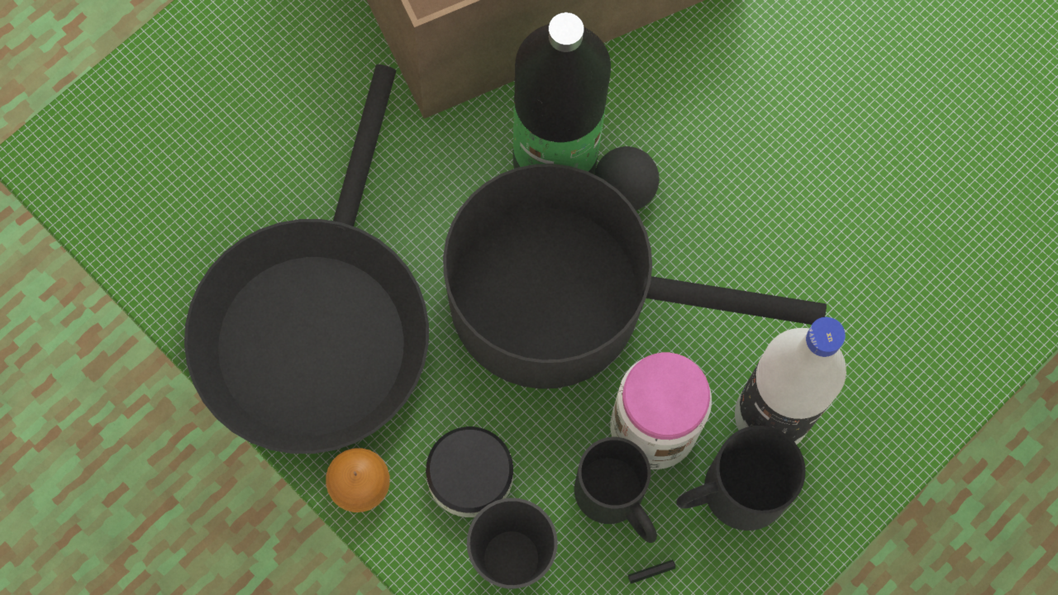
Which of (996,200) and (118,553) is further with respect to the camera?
(118,553)

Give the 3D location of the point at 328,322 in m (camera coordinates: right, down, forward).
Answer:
(-0.202, 0.025, 1.751)

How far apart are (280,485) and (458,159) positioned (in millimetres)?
921

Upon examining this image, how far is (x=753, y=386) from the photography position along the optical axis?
1608 mm

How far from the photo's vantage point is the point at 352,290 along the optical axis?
1.761 metres

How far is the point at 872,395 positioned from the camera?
1743 mm

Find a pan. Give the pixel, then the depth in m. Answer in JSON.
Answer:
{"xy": [311, 322], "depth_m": 1.750}

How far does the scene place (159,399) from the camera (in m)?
2.606

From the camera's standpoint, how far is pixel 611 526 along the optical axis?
1700 millimetres

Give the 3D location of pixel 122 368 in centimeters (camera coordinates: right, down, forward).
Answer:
(-61.3, 10.7, 261.9)

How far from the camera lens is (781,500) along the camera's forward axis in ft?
5.599

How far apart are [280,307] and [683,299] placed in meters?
0.412

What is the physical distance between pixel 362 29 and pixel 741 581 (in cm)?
69.9

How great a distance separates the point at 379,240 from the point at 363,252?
0.028m

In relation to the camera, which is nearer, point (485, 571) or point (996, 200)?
point (485, 571)

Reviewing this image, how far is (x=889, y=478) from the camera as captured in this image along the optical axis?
5.639ft

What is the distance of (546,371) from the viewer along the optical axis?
1.663 metres

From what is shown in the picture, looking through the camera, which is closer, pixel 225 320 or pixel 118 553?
pixel 225 320

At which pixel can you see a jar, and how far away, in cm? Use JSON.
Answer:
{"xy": [662, 407], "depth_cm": 159.0}
